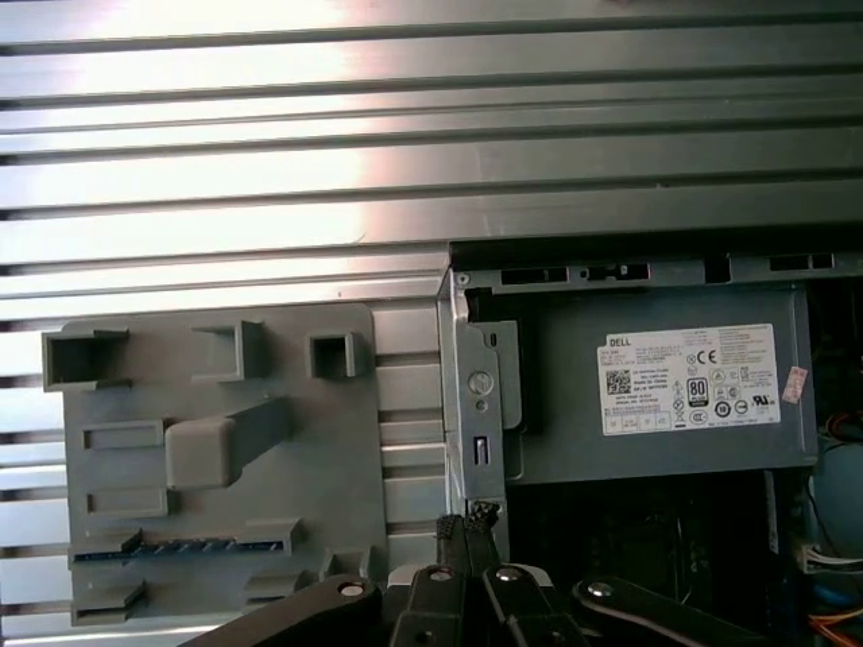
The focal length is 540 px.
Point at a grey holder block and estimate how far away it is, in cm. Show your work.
Position in the image: (76, 357)
Endpoints: (44, 362), (117, 359)
Size in the image = sqrt((117 - 44)^2 + (362 - 359)^2) = 73 px
Actual size: about 4.5 cm
Distance = focal length * actual size / size in the image = 540 * 4.5 / 73 = 33.3 cm
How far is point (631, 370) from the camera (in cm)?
22.6
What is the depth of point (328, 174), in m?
0.384
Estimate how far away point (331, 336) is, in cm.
33.7
